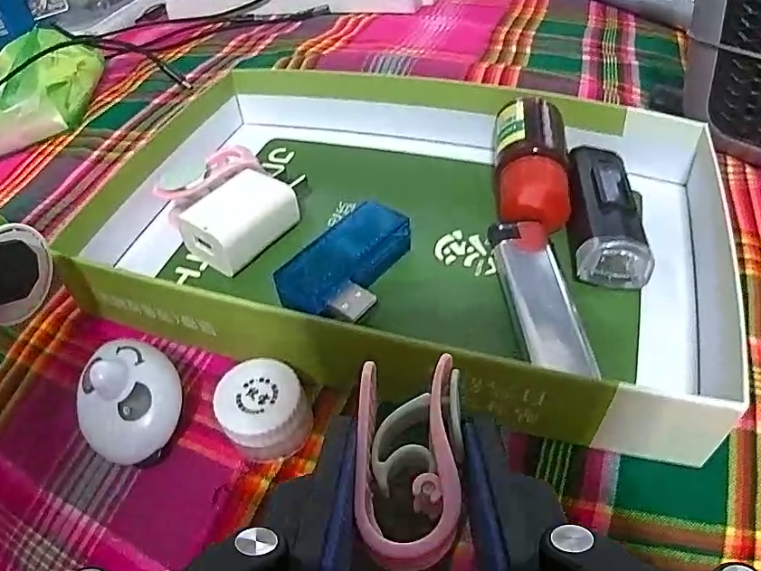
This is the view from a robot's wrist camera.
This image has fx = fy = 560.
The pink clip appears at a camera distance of 9.7 centimetres.
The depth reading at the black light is 19.1 centimetres.
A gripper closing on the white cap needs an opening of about 2.7 centimetres.
